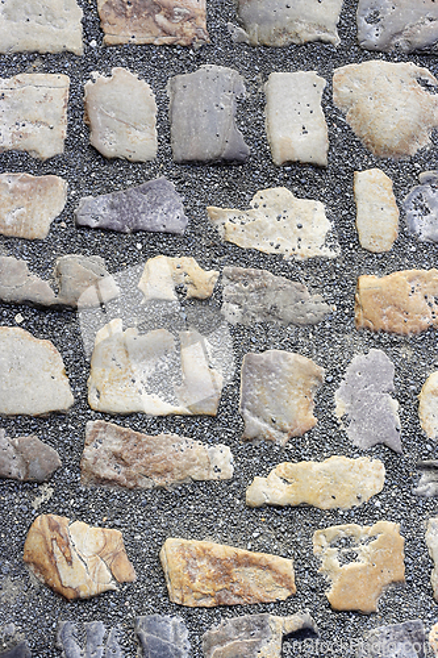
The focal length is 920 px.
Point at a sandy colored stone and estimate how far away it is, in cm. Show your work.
Position in the image: (224, 574)
Edges: (162, 566), (293, 583)
Span in pixels = sqrt((293 - 162)^2 + (583 - 566)^2) = 132 px
Physical span: about 15.0 cm
Distance = focal length * physical span / span in pixels = 920 * 15.0 / 132 = 104.5 cm
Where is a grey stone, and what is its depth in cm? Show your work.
Position in the image: (136, 209)
Edges: (75, 212), (183, 207)
Span in pixels = sqrt((183 - 75)^2 + (212 - 207)^2) = 108 px
Physical span: about 12.9 cm
Distance = focal length * physical span / span in pixels = 920 * 12.9 / 108 = 109.9 cm
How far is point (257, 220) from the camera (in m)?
1.113
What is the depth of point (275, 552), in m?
1.050
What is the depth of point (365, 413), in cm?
108.2
